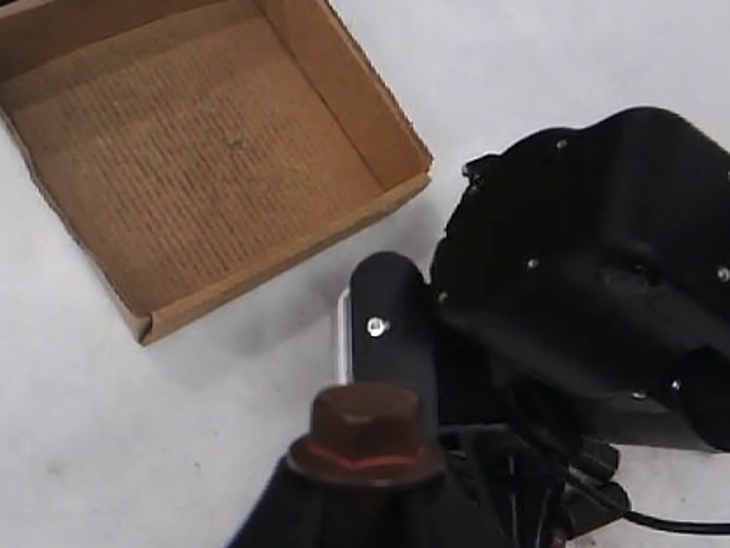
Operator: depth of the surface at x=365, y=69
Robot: The surface at x=365, y=69 sits about 17 inches away.
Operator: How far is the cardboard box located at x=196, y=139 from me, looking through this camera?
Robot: 16 inches from the camera.
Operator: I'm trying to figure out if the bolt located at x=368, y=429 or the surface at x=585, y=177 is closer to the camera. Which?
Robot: Should be the bolt located at x=368, y=429.
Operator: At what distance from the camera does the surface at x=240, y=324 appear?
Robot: Estimated at 16 inches.
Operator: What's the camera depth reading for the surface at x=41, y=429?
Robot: Somewhere near 14 inches.
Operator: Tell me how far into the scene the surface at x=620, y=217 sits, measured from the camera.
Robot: The camera is 8 inches from the surface at x=620, y=217.
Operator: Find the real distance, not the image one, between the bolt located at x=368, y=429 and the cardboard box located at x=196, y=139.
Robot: approx 13 inches
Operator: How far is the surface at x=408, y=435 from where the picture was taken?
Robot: The surface at x=408, y=435 sits about 4 inches away.
